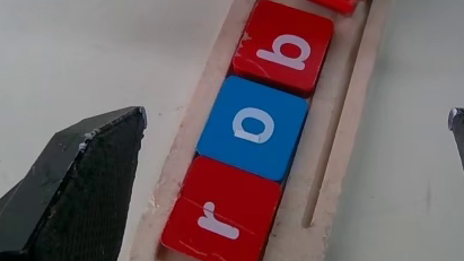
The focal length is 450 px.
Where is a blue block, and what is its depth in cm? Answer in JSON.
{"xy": [252, 132], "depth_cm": 15.0}
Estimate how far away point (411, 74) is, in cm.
16.6
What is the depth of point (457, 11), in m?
0.177
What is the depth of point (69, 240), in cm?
6.6
